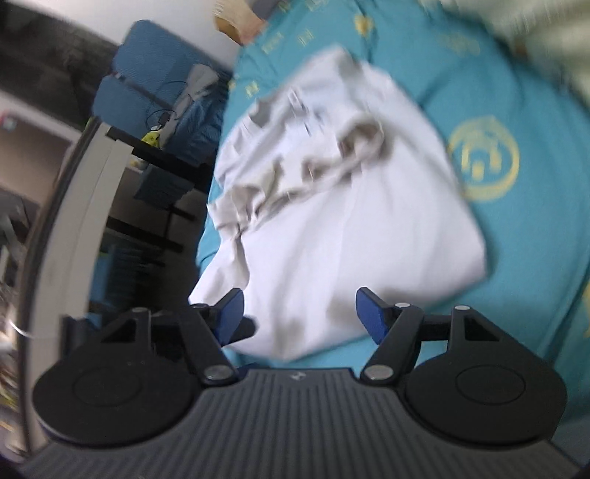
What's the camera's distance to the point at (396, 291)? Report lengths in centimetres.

17.7 centimetres

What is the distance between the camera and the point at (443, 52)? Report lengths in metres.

0.262 metres

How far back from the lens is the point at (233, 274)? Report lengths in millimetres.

310 millimetres

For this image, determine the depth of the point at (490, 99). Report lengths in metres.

0.202 metres

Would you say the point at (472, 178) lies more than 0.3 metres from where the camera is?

No

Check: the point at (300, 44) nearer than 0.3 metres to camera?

No

